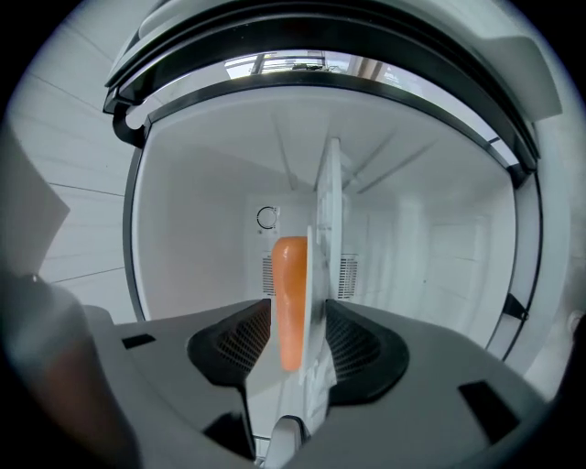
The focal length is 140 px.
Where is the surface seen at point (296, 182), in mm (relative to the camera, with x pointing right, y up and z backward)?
(3, 79, -208)

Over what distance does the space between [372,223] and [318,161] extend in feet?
0.643

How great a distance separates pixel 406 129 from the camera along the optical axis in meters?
0.072

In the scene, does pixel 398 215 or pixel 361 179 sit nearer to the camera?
pixel 361 179

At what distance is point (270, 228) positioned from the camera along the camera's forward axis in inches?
10.80

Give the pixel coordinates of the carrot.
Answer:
[290, 294]

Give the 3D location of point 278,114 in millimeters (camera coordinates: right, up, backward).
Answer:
(-11, 82, -78)

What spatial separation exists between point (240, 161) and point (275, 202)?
134 mm

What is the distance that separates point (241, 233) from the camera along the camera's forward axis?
0.262 meters

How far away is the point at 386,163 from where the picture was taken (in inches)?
4.99

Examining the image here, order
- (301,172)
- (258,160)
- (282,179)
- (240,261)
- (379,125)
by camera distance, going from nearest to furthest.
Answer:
(379,125)
(258,160)
(301,172)
(282,179)
(240,261)

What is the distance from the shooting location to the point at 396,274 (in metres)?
0.266

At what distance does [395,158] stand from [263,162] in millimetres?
143

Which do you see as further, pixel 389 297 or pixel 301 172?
pixel 389 297

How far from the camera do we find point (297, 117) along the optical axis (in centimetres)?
8.0

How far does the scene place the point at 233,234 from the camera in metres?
0.239

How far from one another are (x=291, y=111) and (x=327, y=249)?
0.352ft

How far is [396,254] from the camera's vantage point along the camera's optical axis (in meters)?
0.265

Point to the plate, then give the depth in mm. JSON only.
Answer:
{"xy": [327, 239], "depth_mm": 116}
